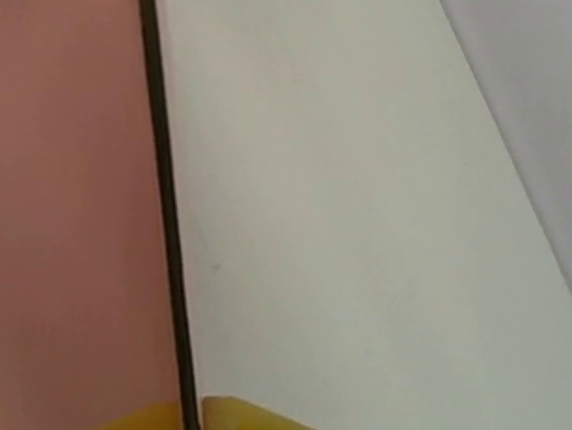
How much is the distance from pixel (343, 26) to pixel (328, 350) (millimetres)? About 164mm, straight-line.
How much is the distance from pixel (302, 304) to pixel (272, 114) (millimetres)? About 82mm, straight-line.
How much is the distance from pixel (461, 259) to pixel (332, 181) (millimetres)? About 110mm, straight-line.
